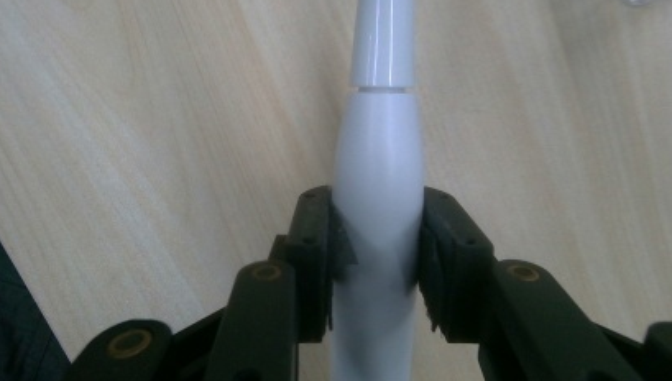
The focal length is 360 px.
- Which of the two, the smooth white rod-shaped handle seen at (x=378, y=142) or the spot at pixel (x=102, y=321), is further from the camera?
- The spot at pixel (x=102, y=321).
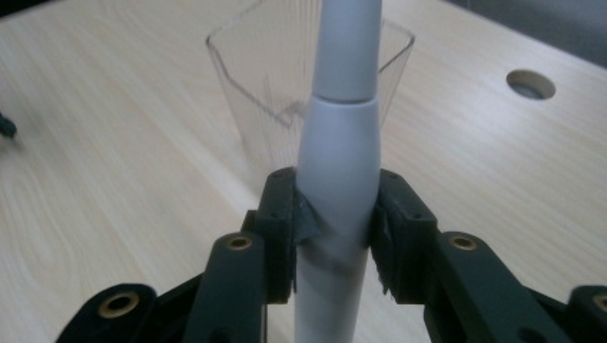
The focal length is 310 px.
- Which of the two, the toothbrush seen at (x=338, y=153) or the spot at pixel (x=47, y=300), is further from the camera?
- The spot at pixel (x=47, y=300).
